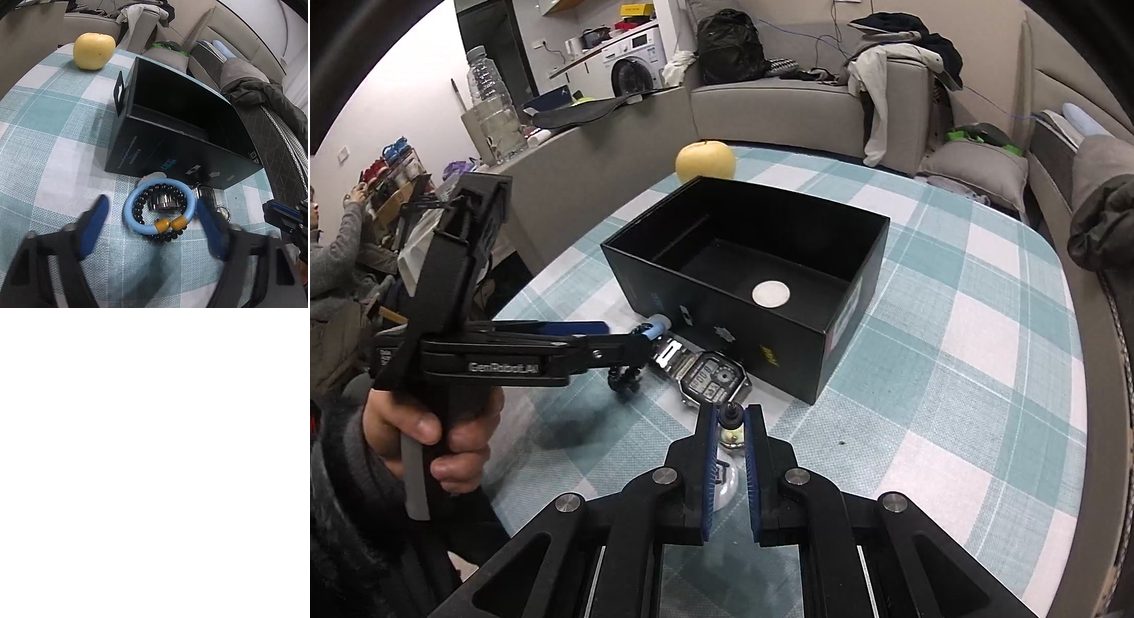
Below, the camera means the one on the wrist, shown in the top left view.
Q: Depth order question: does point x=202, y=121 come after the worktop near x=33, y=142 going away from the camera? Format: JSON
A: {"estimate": true}
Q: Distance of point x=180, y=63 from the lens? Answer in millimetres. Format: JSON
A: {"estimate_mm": 1181}
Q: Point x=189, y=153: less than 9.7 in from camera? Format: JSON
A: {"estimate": true}
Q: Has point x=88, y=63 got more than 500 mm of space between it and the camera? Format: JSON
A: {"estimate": false}
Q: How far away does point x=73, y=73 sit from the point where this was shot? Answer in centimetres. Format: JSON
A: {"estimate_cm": 19.2}
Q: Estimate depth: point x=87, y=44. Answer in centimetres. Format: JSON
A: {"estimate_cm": 15.9}
